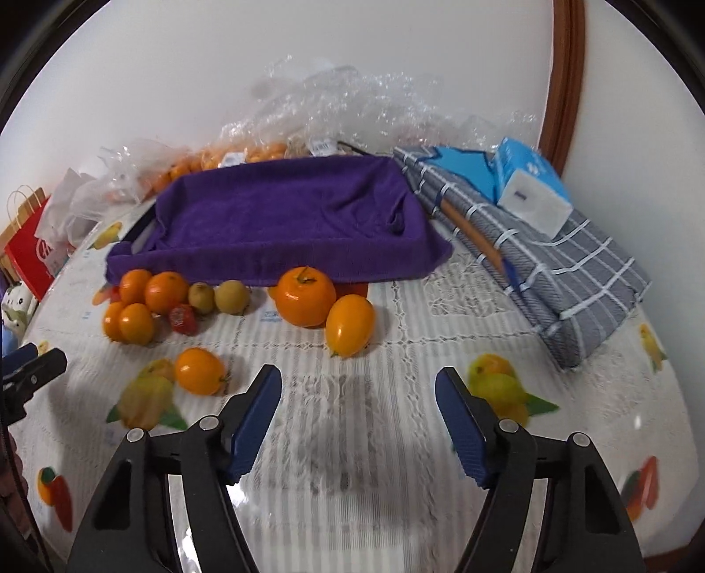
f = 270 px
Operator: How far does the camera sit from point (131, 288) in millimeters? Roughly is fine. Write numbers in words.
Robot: One hundred seventy-seven millimetres.
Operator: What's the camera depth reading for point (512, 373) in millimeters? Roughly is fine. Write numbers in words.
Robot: One hundred sixty-six millimetres.
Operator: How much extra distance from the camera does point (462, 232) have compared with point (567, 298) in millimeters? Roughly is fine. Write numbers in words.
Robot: Eighty-one millimetres.
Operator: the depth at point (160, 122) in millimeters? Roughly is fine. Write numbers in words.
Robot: Three hundred seventy-three millimetres.
